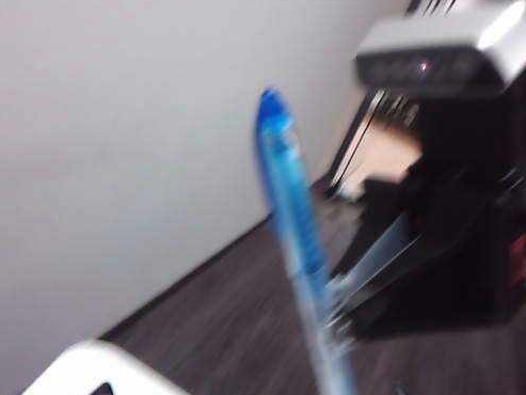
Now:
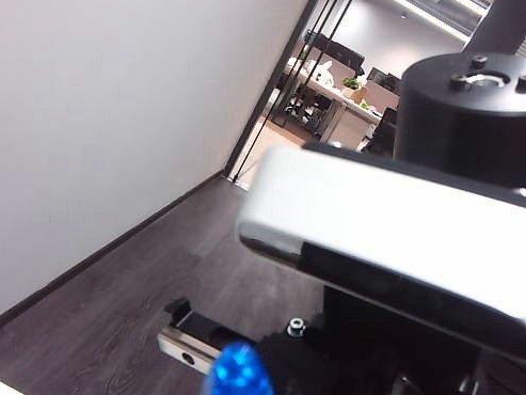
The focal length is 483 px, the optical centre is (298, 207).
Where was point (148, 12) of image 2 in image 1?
[257, 30]
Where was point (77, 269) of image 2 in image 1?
[196, 271]
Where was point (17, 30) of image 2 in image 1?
[146, 57]
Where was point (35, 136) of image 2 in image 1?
[162, 150]
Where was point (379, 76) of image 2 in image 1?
hidden
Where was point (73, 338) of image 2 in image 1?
[193, 335]
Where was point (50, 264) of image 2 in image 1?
[174, 266]
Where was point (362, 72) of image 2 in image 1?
hidden
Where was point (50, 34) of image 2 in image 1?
[173, 59]
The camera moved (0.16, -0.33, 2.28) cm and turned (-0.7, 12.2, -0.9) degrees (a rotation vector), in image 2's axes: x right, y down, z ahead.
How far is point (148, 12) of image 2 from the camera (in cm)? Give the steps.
Match in image 1: (257, 30)
Lens distortion: small
With the camera's turn undone = (257, 30) rotated by (0.7, -12.2, 0.9) degrees = (152, 14)
Disparity in x = 152 - 148 = 4 px, too small to triangulate
Depth by eye: about 129.9 cm
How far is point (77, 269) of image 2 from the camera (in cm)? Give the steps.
Match in image 1: (196, 271)
Lens distortion: small
With the camera's turn undone = (196, 271) rotated by (0.7, -12.2, 0.9) degrees = (81, 267)
Disparity in x = 81 - 77 = 4 px, too small to triangulate
Depth by eye: about 186.1 cm
